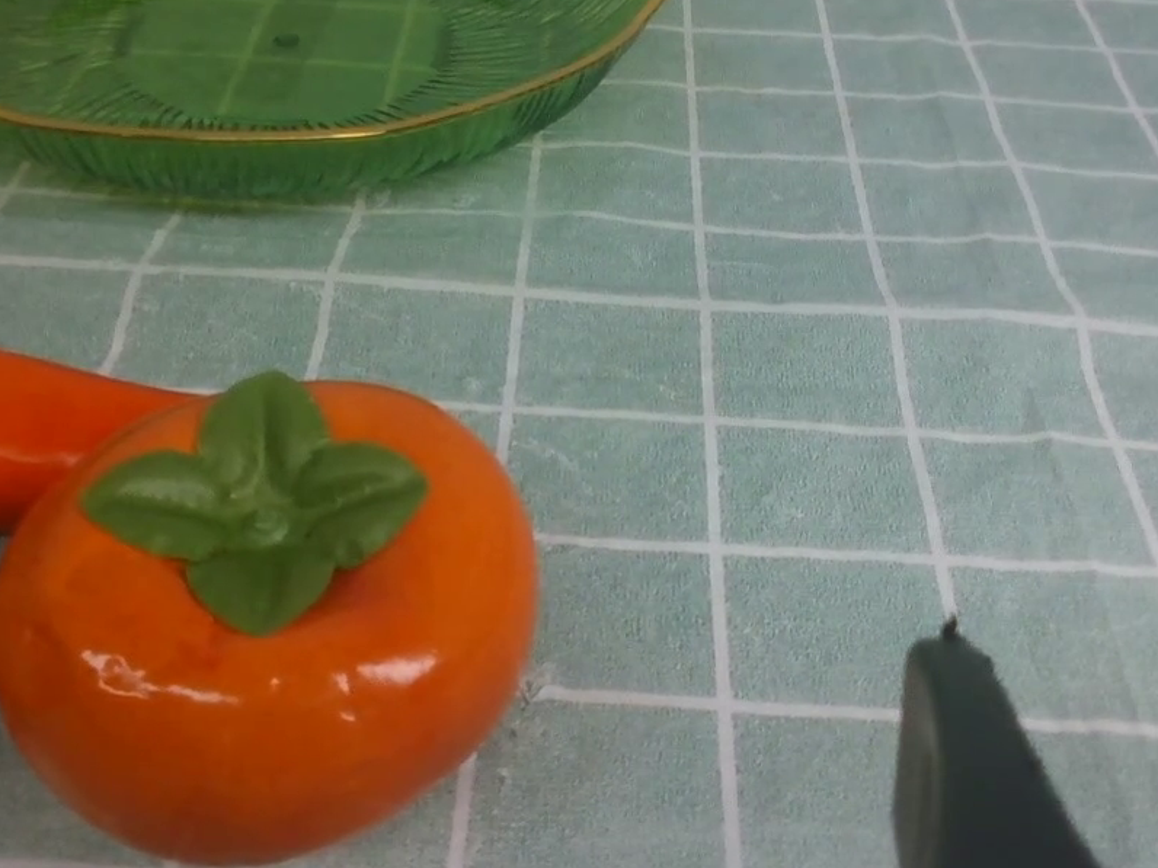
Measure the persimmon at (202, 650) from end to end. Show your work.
Real size ≈ 8.8 cm
Edge pixels: (16, 743), (517, 493)
Apparent size = √((517 - 16)² + (743 - 493)²) = 560 px
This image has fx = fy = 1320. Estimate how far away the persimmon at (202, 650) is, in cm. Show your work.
Depth = focal length × real size / apparent size = 1320 × 8.8 / 560 = 20.7 cm
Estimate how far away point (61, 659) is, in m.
0.194
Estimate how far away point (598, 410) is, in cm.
31.5
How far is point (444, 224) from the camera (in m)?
0.364
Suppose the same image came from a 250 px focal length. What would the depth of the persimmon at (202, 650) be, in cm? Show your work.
Depth = focal length × real size / apparent size = 250 × 8.8 / 560 = 3.9 cm
